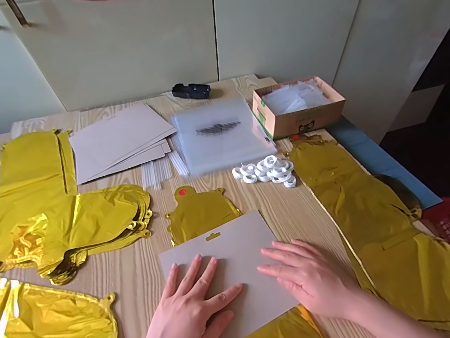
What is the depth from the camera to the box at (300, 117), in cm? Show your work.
Opposite edges: (256, 118), (343, 97)
True span across the line of sight ≈ 22.2 cm
Span in pixels = sqrt((343 - 256)^2 + (118 - 97)^2) = 89 px
Focal length ≈ 240 px
Distance from the camera = focal length * true span / span in pixels = 240 * 22.2 / 89 = 59.9 cm
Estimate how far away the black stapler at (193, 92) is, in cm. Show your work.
Opposite edges: (172, 89), (210, 92)
True span across the line of sight ≈ 11.2 cm
Span in pixels = sqrt((210 - 172)^2 + (92 - 89)^2) = 38 px
Distance from the camera = focal length * true span / span in pixels = 240 * 11.2 / 38 = 70.7 cm
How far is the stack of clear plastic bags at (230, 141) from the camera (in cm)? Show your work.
Opposite edges: (181, 149), (262, 127)
True span across the line of sight ≈ 21.3 cm
Span in pixels = sqrt((262 - 181)^2 + (149 - 127)^2) = 84 px
Distance from the camera = focal length * true span / span in pixels = 240 * 21.3 / 84 = 60.9 cm
